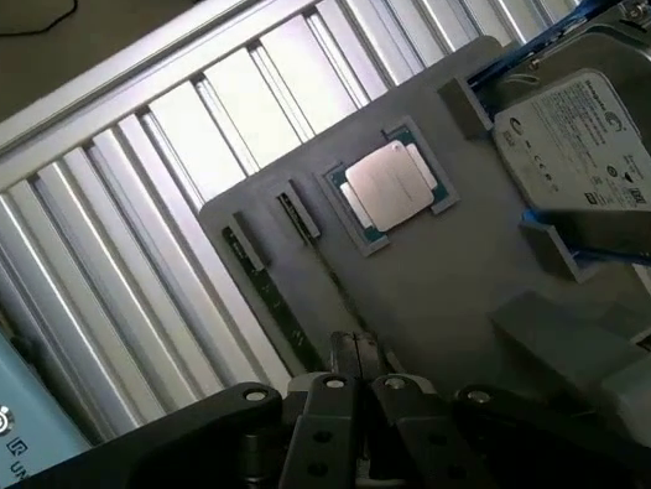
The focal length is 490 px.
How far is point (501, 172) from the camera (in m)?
0.289
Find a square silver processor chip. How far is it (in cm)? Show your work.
Location: (394, 182)
Edges: (353, 207), (426, 163)
Apparent span = √((426 − 353)² + (207 − 163)²) = 85 px
Real span ≈ 4.8 cm
Depth = focal length × real span / apparent span = 490 × 4.8 / 85 = 27.7 cm
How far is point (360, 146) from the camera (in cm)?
29.0
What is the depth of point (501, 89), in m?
0.238
